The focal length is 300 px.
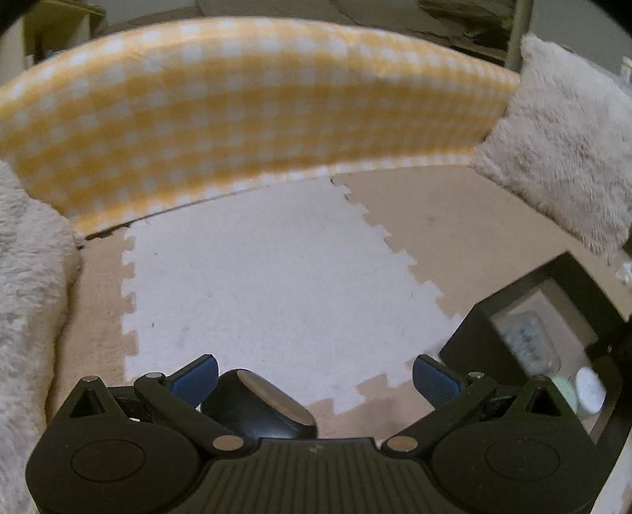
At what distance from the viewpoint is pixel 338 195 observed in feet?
1.235

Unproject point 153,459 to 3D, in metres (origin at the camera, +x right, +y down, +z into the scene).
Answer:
(-0.035, 0.037, 0.049)

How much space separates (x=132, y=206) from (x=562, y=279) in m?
0.535

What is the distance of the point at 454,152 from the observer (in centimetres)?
47.7

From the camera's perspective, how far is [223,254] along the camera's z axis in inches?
11.56

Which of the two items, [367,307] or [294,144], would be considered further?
[294,144]

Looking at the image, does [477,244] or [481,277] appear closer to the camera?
[481,277]

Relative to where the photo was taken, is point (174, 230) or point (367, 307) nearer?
point (367, 307)

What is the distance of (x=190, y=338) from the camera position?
228mm

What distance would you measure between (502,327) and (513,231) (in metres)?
0.223

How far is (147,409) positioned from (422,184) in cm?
45.8

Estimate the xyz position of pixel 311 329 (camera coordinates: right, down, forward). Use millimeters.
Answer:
(-3, 34, 243)

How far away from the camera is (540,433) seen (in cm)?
5.1

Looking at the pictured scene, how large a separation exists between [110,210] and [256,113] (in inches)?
8.72

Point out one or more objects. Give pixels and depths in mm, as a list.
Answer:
- dark puck [261,407]: 169 mm

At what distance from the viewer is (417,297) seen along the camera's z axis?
0.272m

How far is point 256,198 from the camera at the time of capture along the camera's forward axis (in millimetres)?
361

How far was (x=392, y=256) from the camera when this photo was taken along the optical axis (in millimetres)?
306
